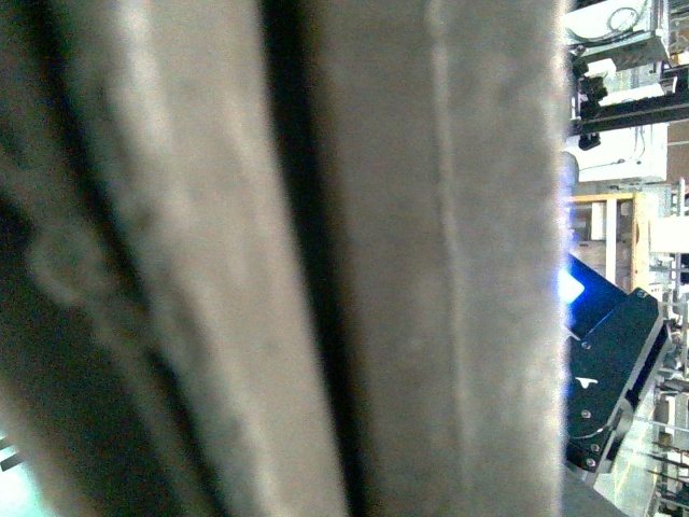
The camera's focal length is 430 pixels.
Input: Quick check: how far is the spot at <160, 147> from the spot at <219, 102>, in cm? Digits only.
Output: 0.9
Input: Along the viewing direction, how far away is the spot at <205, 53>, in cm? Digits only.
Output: 5.2
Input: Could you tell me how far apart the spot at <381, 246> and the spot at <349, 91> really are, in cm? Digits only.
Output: 2.1
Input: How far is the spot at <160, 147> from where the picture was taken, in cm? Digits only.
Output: 5.2
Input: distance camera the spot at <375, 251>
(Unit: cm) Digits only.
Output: 6.1
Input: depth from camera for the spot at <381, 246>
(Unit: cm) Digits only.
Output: 6.0
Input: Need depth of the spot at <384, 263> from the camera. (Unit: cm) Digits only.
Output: 6.1
